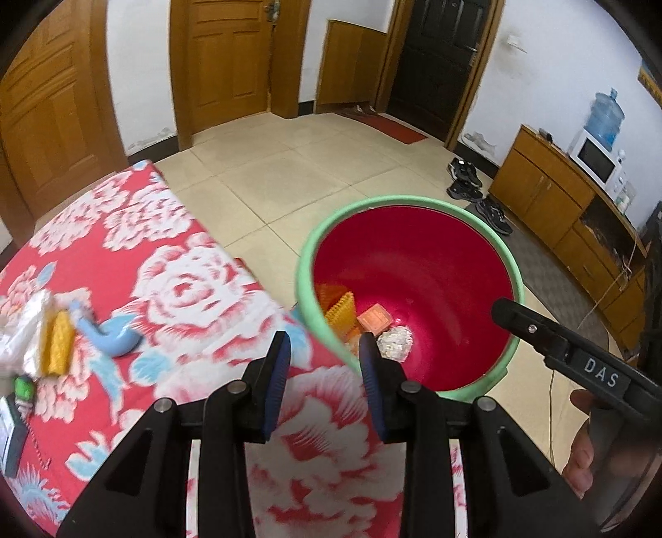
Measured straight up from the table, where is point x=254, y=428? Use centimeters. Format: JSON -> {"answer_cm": 6.6}
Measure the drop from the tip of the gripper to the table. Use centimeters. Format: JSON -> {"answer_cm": 2.1}
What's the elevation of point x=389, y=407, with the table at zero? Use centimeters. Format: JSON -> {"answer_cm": 6.6}
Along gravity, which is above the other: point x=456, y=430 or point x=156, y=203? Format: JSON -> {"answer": "point x=456, y=430"}
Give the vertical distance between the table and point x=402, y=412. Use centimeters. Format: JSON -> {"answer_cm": 6.8}
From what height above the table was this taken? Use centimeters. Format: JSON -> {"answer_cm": 14.6}
